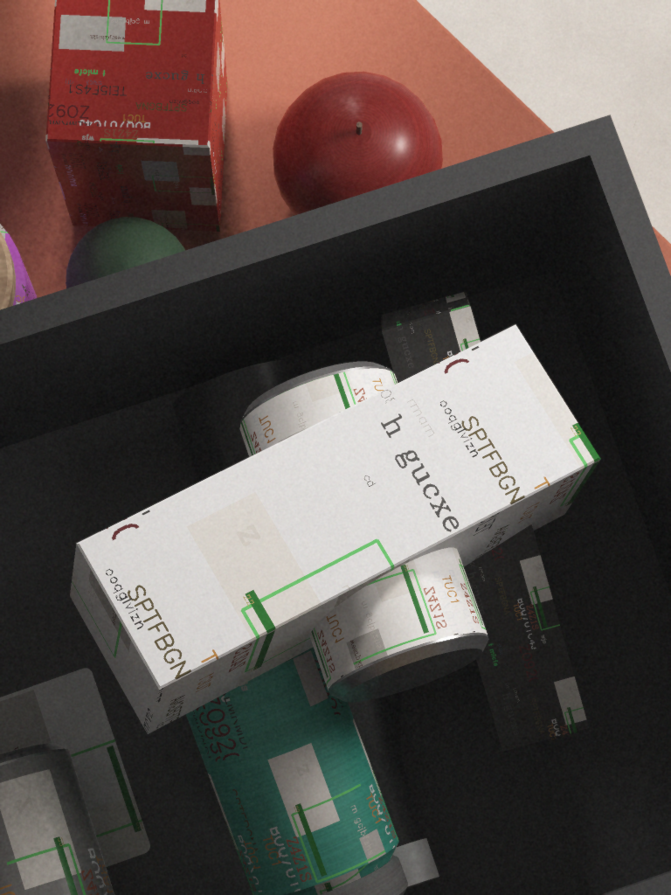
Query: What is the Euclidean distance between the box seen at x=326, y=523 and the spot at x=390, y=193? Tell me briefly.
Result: Just about 13.6 centimeters.
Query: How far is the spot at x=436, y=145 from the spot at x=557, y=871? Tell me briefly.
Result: roughly 32.5 centimeters
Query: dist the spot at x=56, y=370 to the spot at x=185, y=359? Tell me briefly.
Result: About 7.4 centimeters apart.
